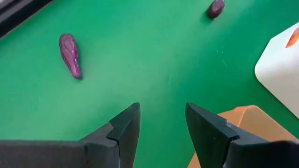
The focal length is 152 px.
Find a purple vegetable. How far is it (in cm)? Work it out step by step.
Location: (70, 55)
Edges: (66, 33), (73, 76)
Size in the image = sqrt((73 - 66)**2 + (76 - 33)**2) = 44 px
True size ~ 5.6 cm
Distance from the camera = focal length * true size / size in the image = 152 * 5.6 / 44 = 19.3 cm
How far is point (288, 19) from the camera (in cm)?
34.9
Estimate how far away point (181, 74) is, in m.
0.25
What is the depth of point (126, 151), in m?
0.07
